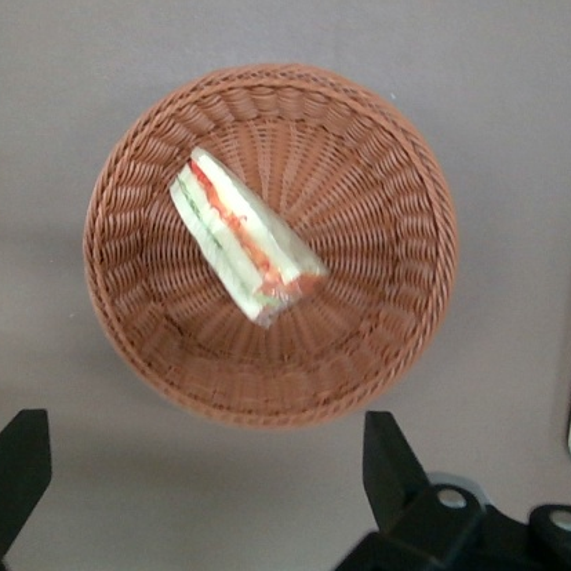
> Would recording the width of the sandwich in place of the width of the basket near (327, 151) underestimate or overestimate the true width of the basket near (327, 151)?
Underestimate
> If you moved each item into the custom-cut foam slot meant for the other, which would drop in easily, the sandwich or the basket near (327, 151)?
The sandwich
